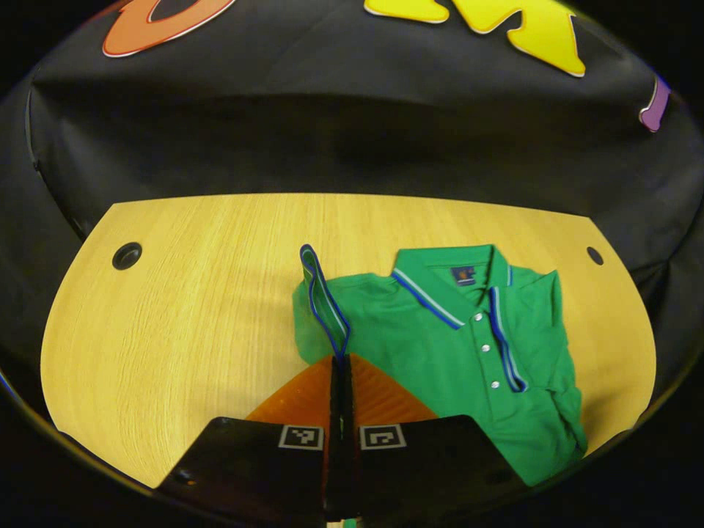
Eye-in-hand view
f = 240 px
3D distance between pixel 504,166 and pixel 250,425: 466 mm
closer to camera (pixel 132,278 vs pixel 504,166): pixel 132,278
3D dist pixel 231,100 to pixel 387,163: 225 mm
which farther pixel 231,100 vs pixel 250,199: pixel 250,199
depth of pixel 387,163: 298 mm
distance from camera to pixel 250,425: 61 mm
